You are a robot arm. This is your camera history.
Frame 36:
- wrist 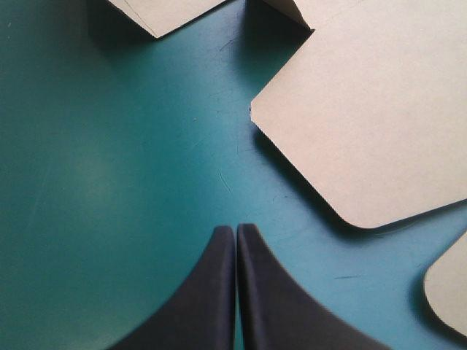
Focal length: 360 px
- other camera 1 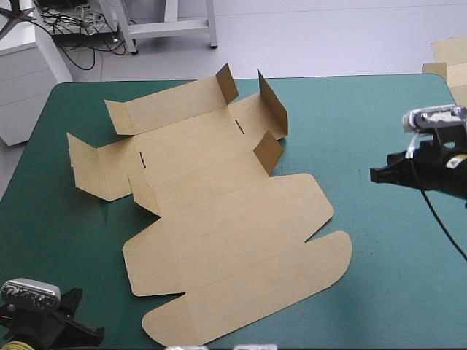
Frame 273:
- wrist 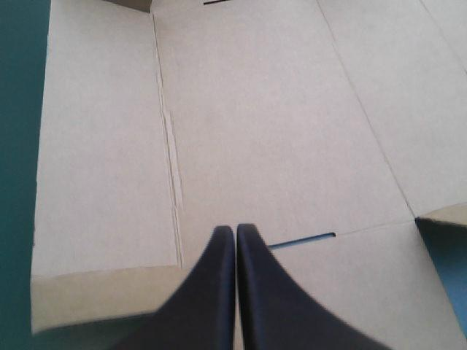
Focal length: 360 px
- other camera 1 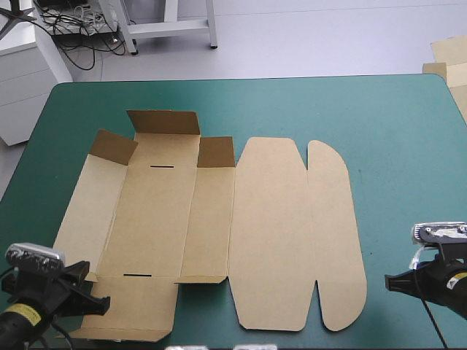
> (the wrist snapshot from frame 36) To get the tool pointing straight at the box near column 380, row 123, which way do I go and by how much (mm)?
108 mm right and 2 mm up
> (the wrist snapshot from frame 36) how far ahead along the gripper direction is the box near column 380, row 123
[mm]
152 mm
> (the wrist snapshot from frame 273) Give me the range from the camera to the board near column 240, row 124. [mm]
314 mm
